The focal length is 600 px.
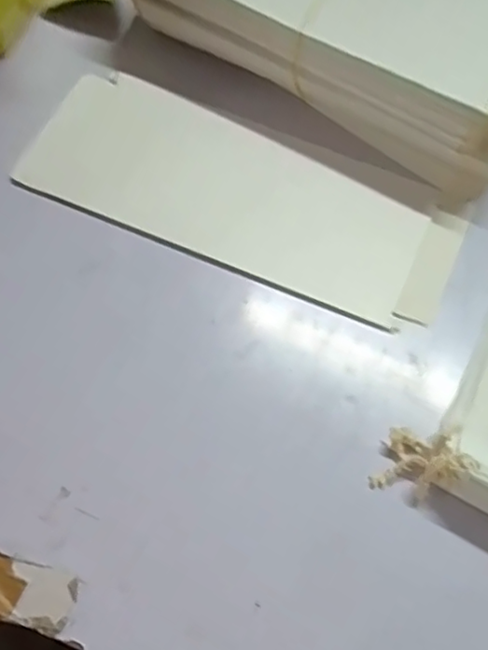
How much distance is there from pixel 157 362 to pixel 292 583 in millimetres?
176

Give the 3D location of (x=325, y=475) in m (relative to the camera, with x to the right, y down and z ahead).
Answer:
(0.054, 0.099, 0.383)

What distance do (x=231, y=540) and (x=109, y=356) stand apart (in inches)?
6.01

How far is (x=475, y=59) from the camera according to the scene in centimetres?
46.5

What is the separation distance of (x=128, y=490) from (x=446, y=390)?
226 mm

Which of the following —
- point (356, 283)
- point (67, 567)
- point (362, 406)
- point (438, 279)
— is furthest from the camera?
point (356, 283)

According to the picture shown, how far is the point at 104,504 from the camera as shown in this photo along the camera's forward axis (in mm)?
371

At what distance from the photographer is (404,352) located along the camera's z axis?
0.42 metres

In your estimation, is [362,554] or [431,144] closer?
[362,554]

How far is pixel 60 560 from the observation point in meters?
0.35

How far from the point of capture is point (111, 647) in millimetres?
325

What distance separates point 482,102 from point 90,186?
0.976ft

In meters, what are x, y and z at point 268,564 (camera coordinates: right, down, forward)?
(0.015, 0.150, 0.354)

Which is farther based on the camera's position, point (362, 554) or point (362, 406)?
point (362, 406)

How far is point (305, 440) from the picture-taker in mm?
396

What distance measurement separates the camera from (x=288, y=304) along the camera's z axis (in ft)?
1.44

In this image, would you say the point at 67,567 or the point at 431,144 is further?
the point at 431,144

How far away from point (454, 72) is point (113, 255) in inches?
10.85

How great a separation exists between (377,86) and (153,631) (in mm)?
416

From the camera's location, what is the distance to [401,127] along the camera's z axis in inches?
19.48

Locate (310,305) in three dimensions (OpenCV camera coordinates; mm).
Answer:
(48, -12, 439)

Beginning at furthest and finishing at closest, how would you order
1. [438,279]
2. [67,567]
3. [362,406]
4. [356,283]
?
[356,283]
[438,279]
[362,406]
[67,567]

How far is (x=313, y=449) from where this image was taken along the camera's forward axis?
39.3 cm
